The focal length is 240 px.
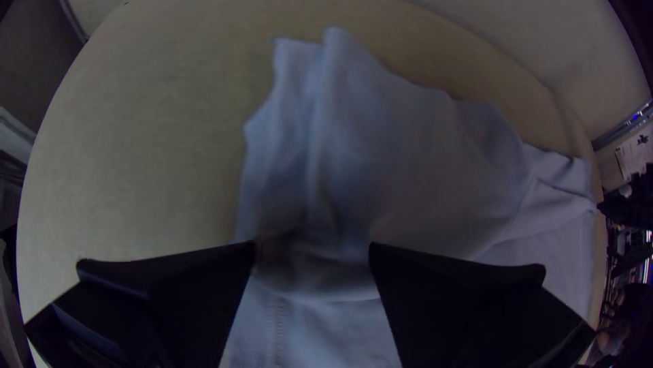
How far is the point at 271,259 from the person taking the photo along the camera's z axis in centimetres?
11.4

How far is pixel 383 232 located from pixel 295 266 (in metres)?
0.050

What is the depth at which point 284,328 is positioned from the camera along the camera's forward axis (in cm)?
11.0

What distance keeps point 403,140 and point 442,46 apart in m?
0.178

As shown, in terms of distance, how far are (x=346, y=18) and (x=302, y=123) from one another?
0.147 meters

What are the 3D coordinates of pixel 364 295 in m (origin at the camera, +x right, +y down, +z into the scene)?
(0.028, 0.058, 0.113)

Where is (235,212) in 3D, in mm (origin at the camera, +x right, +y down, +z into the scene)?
(-42, 14, 124)

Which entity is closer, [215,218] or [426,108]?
[215,218]

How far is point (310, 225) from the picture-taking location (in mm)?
119

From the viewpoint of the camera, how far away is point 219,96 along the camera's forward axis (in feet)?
0.466

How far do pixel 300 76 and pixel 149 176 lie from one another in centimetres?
11.5

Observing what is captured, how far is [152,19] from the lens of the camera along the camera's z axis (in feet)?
0.521

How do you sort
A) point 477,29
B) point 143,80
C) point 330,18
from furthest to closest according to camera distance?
point 477,29 > point 330,18 > point 143,80

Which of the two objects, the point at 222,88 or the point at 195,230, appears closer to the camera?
the point at 195,230

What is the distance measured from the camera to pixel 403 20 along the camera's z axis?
20.6cm

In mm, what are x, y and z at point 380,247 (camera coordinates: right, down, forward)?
(29, 26, 95)

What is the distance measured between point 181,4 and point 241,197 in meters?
0.234

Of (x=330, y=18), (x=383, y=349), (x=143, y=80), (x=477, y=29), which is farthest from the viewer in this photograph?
(x=477, y=29)

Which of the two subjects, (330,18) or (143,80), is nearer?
(143,80)

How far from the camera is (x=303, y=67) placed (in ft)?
0.456

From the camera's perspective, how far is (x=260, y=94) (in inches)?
5.77

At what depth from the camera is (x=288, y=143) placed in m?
0.129

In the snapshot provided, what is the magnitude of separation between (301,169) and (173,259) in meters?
0.082
